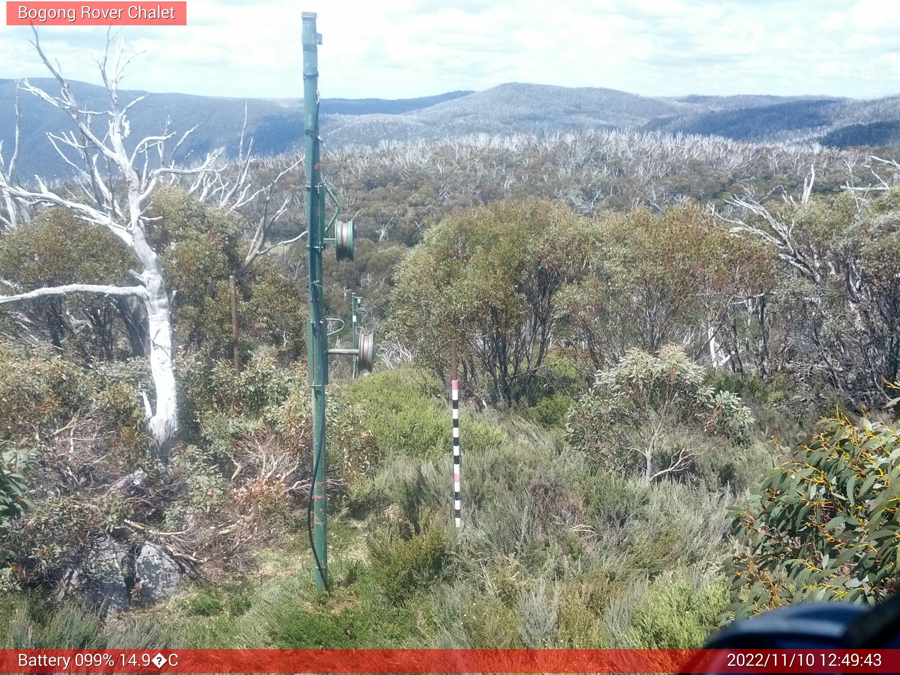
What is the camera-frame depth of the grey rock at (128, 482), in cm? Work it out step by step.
Edges: (109, 493), (147, 473)
True span parallel to the image plane ≈ 40.7 cm
Span in pixels = √((147 − 109)² + (493 − 473)²) = 43 px
Focal length ≈ 700 px
Distance from the camera = focal length × true span / span in pixels = 700 × 40.7 / 43 = 662.6 cm
